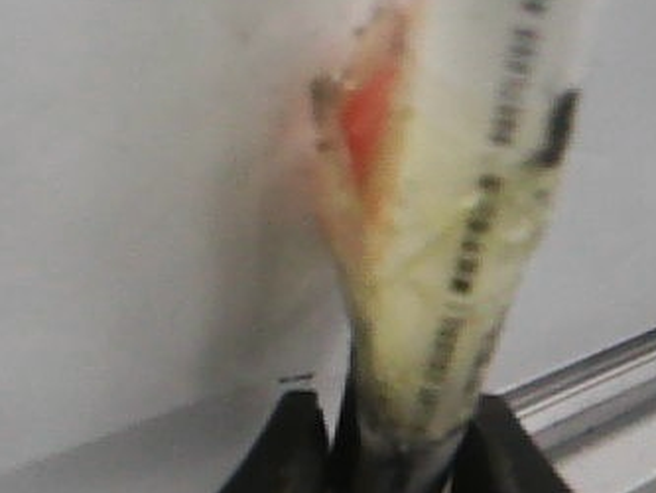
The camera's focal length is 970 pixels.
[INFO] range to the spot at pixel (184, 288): 10.8 cm
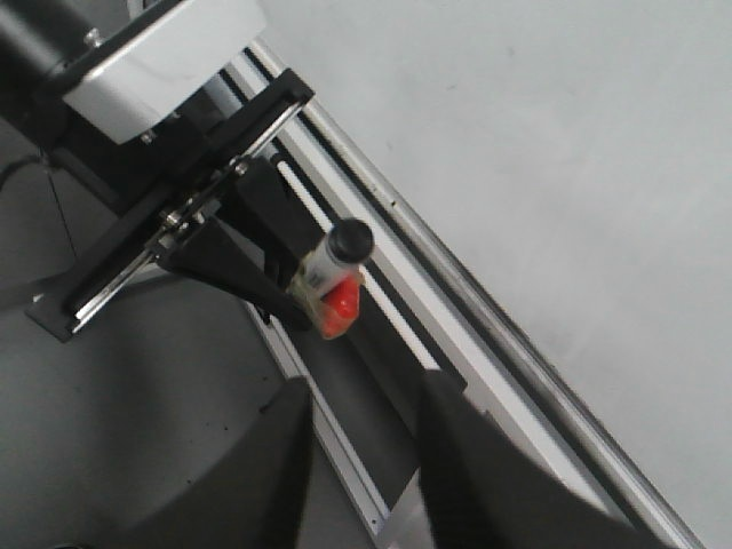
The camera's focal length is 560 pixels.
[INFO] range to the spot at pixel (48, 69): 20.1 cm
